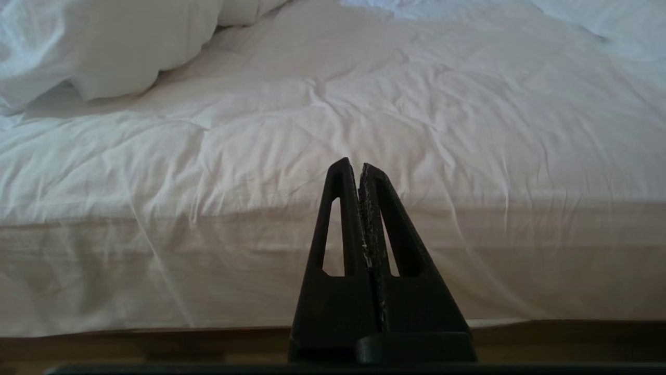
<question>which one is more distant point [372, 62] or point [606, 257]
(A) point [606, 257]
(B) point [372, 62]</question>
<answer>(B)</answer>
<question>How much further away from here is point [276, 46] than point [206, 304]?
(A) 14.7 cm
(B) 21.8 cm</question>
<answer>(B)</answer>
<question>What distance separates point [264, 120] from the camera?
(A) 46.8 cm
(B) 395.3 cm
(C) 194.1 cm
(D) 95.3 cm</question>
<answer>(A)</answer>
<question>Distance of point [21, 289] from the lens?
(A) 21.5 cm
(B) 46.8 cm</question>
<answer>(B)</answer>
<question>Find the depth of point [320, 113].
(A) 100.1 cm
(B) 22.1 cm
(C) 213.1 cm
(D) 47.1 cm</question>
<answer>(D)</answer>
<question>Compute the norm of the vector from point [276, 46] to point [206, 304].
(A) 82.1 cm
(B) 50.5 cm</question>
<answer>(B)</answer>
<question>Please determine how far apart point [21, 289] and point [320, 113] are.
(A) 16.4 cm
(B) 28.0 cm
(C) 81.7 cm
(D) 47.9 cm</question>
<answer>(D)</answer>
